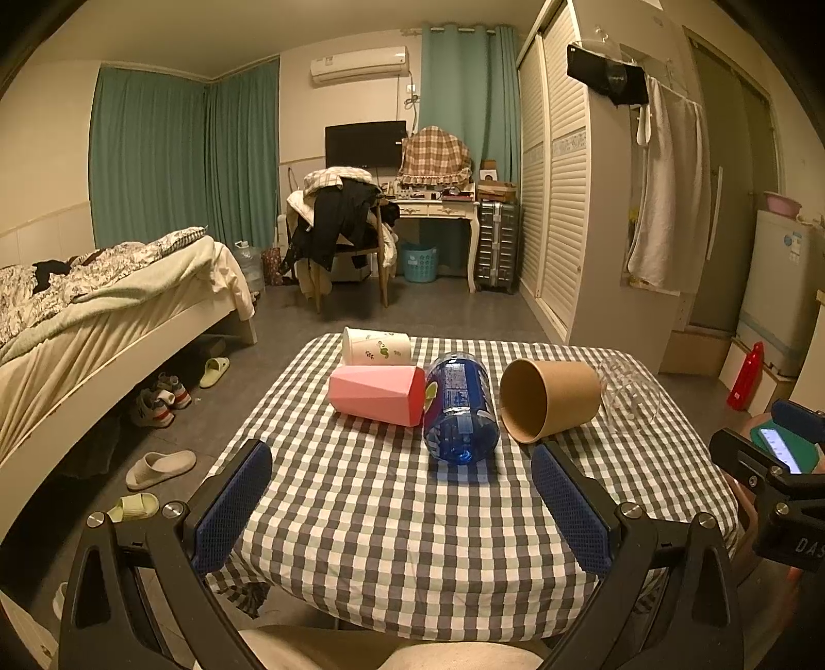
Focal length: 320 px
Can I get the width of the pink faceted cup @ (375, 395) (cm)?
Just about 5.7 centimeters.
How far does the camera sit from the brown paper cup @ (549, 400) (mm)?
Looks like 267 millimeters.
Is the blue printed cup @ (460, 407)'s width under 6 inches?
yep
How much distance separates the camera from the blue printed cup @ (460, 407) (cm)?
About 26.3 centimeters.
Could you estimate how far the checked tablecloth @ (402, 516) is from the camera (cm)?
Somewhere near 23.5 centimeters.
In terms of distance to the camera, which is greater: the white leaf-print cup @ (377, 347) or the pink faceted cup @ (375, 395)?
Probably the white leaf-print cup.
